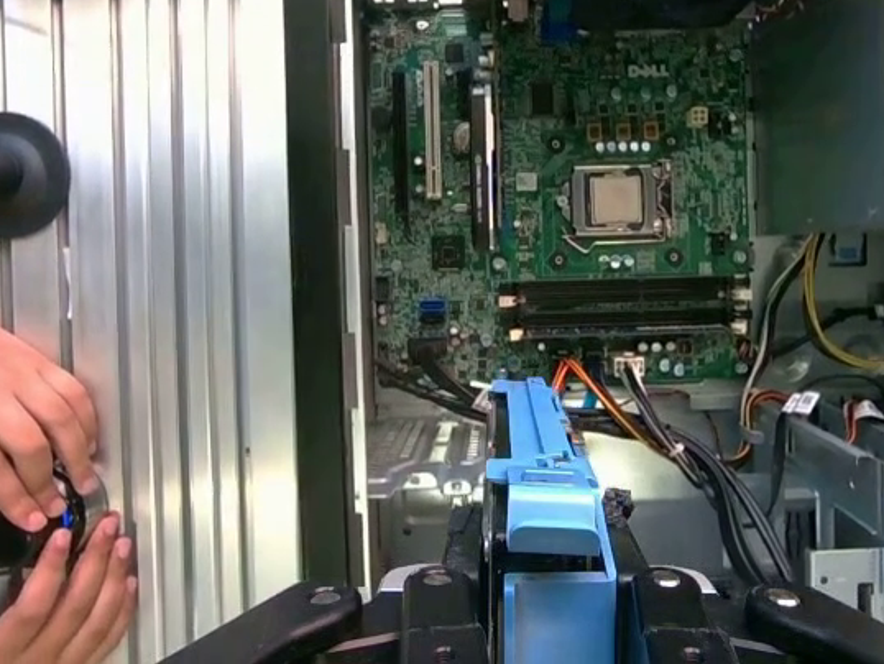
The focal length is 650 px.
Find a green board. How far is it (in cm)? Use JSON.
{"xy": [651, 106], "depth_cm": 42.0}
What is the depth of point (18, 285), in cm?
43.9
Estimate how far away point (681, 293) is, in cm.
41.7
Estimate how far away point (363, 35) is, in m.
0.416
